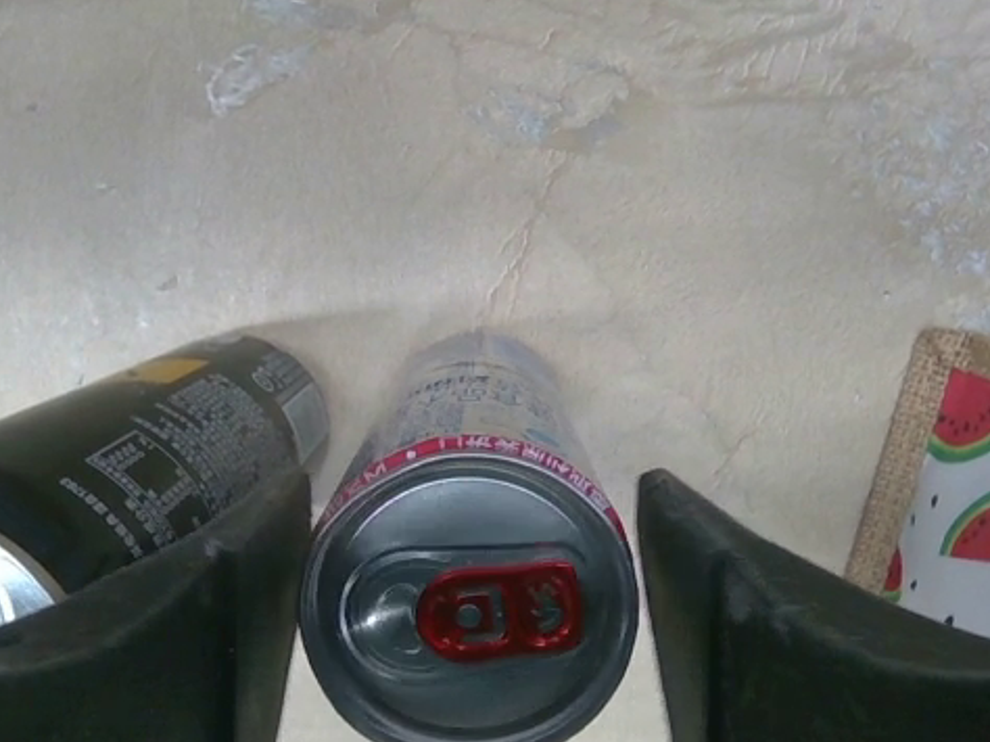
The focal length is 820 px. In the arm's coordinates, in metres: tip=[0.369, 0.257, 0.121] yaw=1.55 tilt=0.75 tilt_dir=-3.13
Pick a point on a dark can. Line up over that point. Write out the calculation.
Dark can: at (470, 600)
Spot straight below the gripper: (475, 488)
Offset right in the picture ≈ 0.000 m
Offset up in the picture ≈ -0.010 m
Picture right, in the arm's axes = (cos(yaw), sin(yaw)) = (cos(1.55), sin(1.55)) = (0.021, 1.000)
Picture up, in the arm's axes = (-sin(yaw), cos(yaw)) = (-1.000, 0.021)
Move = offset right * picture right + offset up * picture up = 0.000 * (0.021, 1.000) + (-0.010) * (-1.000, 0.021) = (0.010, 0.000) m
New position = tip + move = (0.369, 0.257) + (0.010, 0.000) = (0.379, 0.257) m
Distance to move = sqrt(0.010^2 + 0.000^2) = 0.010 m
Lined up before moving (within 0.02 m)? 0.010 < 0.02, so yes
